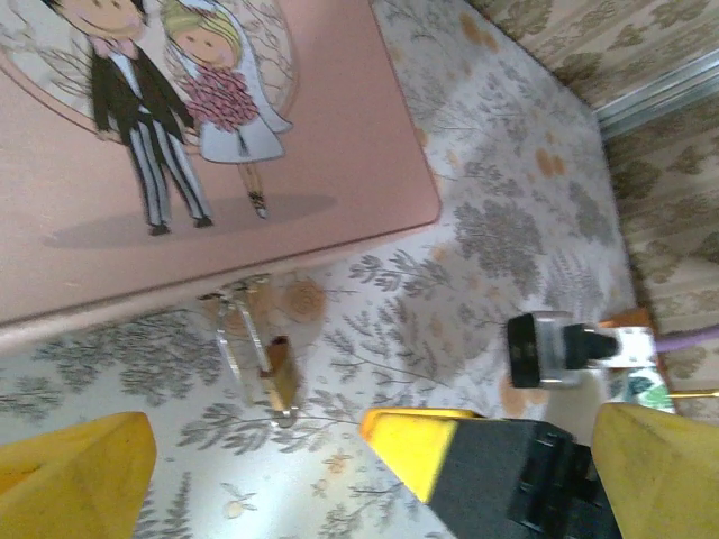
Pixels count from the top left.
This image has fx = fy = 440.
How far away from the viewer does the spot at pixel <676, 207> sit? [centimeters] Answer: about 66.2 centimeters
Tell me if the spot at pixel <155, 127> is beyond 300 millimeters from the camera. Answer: nope
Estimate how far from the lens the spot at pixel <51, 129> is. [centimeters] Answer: about 12.4 centimeters
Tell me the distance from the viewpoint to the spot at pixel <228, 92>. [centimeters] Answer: about 16.6 centimeters
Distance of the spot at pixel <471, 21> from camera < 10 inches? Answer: nope
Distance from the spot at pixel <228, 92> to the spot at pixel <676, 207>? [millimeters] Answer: about 727 millimeters
